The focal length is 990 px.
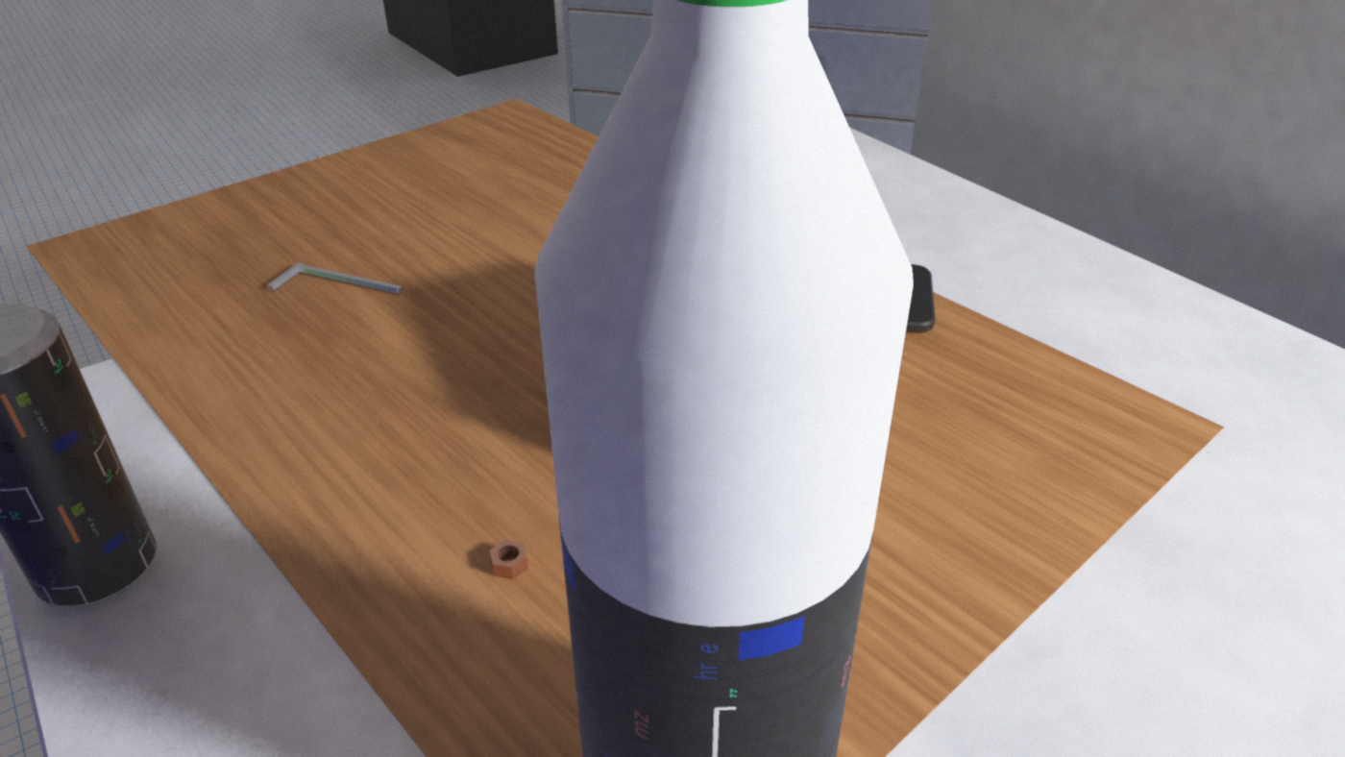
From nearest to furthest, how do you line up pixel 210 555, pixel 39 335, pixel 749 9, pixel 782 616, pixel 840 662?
pixel 749 9, pixel 782 616, pixel 840 662, pixel 39 335, pixel 210 555

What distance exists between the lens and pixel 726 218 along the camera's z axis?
0.19 metres

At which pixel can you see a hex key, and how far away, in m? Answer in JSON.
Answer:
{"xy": [331, 277], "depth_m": 0.677}

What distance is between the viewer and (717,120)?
0.19 m

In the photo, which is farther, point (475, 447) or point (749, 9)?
point (475, 447)

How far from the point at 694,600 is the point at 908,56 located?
1.41m

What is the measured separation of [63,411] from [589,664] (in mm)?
263

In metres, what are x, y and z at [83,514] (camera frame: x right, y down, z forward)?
(-0.252, 0.058, 0.423)

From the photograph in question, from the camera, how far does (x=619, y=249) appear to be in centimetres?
20.1

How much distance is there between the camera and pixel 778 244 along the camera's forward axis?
0.639 feet

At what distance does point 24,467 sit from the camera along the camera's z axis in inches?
15.69

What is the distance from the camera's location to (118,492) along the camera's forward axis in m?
0.44

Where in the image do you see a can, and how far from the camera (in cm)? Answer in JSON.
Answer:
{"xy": [61, 473], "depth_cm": 40.9}

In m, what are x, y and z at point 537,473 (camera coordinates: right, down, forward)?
(-0.071, 0.050, 0.521)

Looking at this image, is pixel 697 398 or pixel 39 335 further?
pixel 39 335

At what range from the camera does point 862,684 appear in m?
0.41

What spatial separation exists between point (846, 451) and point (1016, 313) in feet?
1.53

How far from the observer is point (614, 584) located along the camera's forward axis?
248mm

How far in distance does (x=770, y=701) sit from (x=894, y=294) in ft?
0.39
